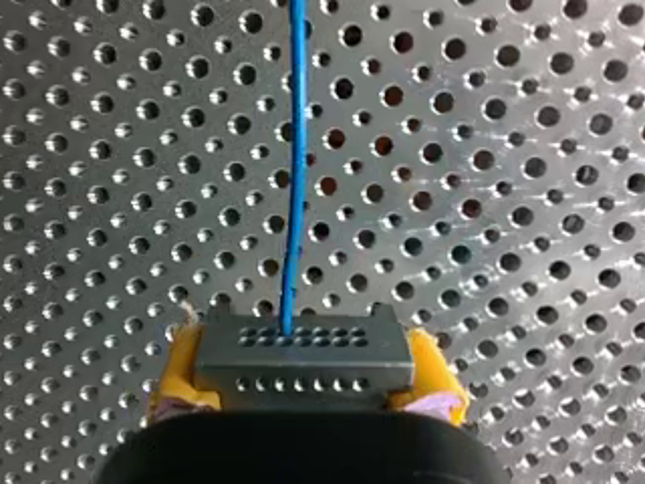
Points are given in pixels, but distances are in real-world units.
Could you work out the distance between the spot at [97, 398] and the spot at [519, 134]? About 9.0 inches apart.
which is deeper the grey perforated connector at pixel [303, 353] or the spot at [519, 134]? Probably the spot at [519, 134].
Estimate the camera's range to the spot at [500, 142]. Maybe 9.7 inches.
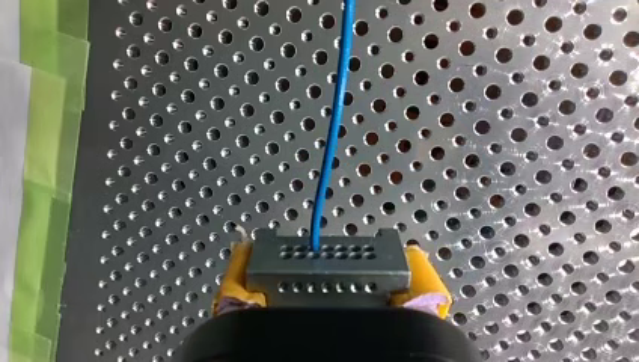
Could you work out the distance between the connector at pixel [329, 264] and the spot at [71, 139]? About 10.5 inches apart.
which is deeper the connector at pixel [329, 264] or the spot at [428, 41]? Probably the spot at [428, 41].
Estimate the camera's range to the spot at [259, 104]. Maybe 11.2 inches.
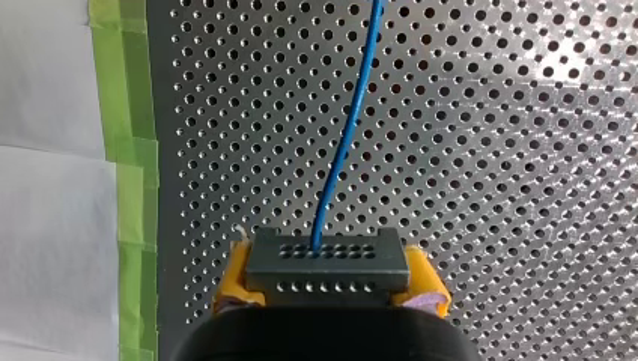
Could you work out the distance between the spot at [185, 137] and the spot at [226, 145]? About 1.5 inches apart.
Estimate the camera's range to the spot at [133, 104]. Maybe 16.1 inches.
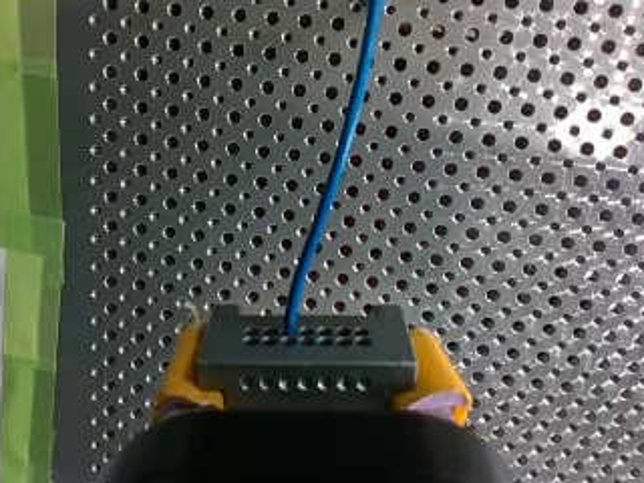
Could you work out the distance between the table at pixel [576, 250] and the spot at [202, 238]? About 9.7 inches apart.
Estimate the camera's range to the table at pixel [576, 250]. Maybe 15.7 inches.
